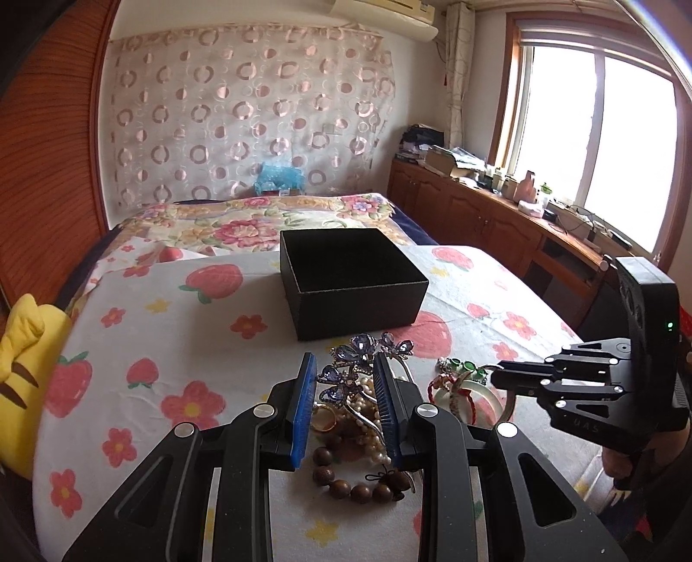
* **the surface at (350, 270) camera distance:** 33.7 centimetres
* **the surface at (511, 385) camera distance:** 16.8 centimetres
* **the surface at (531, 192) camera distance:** 125.4 centimetres
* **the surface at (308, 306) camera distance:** 21.8 centimetres
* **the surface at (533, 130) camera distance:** 133.2 centimetres
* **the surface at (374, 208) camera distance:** 139.4 centimetres
